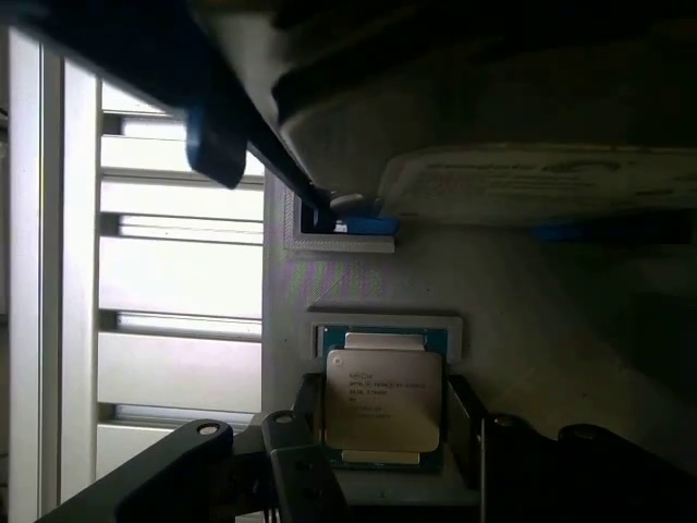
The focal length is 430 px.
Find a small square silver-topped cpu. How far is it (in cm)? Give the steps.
Pixel: (383, 394)
Endpoints: (381, 450), (384, 350)
Size in pixels = √((384 - 381)² + (450 - 350)²) = 100 px
Physical size ≈ 3.5 cm
Distance = focal length × physical size / size in pixels = 430 × 3.5 / 100 = 15.1 cm
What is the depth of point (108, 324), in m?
0.177
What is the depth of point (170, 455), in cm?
8.7
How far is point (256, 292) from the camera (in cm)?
17.1
